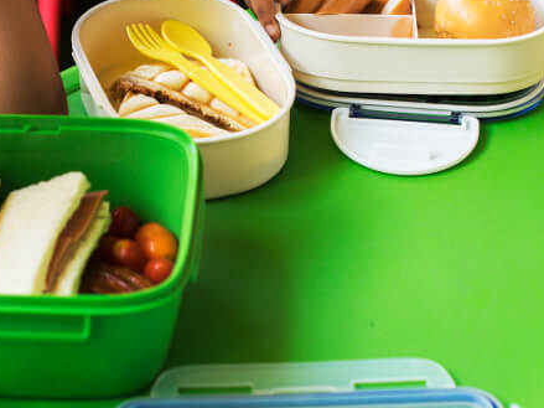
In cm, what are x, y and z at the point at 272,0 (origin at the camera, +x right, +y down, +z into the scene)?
(0, -17, 87)

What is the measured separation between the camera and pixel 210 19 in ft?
2.96

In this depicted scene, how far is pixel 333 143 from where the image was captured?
2.76 feet

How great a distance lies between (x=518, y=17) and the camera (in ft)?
2.81

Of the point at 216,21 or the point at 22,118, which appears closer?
the point at 22,118

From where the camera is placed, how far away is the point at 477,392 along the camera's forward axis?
2.02 feet

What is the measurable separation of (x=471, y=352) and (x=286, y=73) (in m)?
0.27

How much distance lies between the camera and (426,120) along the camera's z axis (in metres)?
0.86

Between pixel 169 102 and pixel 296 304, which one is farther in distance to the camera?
pixel 169 102

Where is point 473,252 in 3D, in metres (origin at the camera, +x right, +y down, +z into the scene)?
(0.14, 0.03, 0.74)

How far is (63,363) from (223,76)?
332mm

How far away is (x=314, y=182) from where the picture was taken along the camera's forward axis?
2.63 feet

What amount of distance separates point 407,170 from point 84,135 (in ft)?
0.83

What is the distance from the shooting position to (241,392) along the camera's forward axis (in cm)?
63

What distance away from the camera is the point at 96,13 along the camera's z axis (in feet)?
2.87

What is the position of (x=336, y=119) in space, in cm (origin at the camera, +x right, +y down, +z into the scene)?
(5, -7, 85)

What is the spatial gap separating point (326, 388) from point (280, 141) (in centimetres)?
22

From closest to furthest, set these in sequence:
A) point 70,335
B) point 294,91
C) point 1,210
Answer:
point 70,335 < point 1,210 < point 294,91

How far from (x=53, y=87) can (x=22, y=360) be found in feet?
1.16

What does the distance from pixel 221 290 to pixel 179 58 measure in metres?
0.25

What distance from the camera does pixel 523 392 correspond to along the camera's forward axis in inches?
25.0

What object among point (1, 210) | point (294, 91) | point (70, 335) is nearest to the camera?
point (70, 335)
